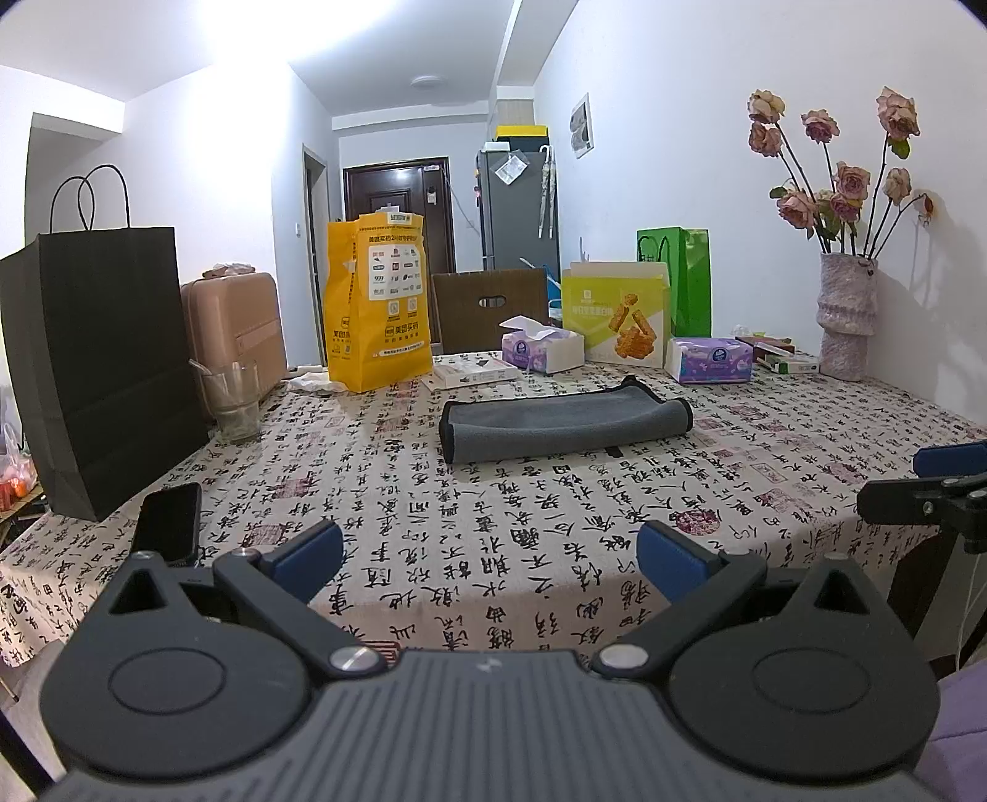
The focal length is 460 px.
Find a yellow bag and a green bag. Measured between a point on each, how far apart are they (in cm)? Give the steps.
Yellow bag: at (379, 309), depth ≈ 75.4 cm
Green bag: at (679, 278), depth ≈ 82.7 cm
Difference across the image ≈ 56.6 cm
Depth difference = 82.7 - 75.4 = 7.3 cm
Total distance = √(difference across the image² + depth difference²) = √(56.6² + 7.3²) = 57.1 cm
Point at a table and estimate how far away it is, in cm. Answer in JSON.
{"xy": [556, 537], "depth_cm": 35.5}
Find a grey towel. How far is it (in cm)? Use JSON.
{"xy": [564, 425], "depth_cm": 54.7}
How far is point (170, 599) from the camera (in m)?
0.063
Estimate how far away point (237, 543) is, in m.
0.356
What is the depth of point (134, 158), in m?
2.260
